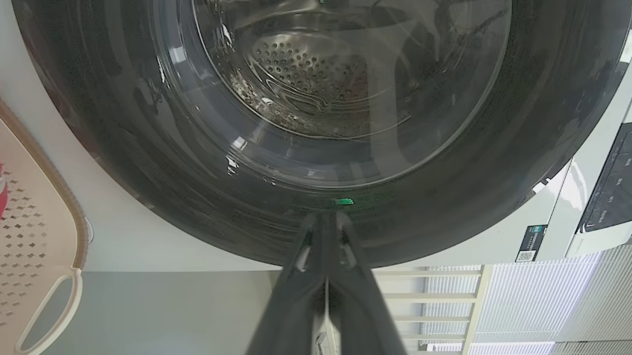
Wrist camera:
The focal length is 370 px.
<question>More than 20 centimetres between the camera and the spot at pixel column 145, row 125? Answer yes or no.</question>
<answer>yes</answer>
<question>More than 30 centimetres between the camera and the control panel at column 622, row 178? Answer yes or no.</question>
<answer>yes</answer>
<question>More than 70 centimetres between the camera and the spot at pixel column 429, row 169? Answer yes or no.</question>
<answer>no</answer>
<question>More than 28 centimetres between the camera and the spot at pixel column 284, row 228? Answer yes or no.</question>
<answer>yes</answer>
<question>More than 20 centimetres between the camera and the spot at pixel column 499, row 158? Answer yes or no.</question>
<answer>yes</answer>
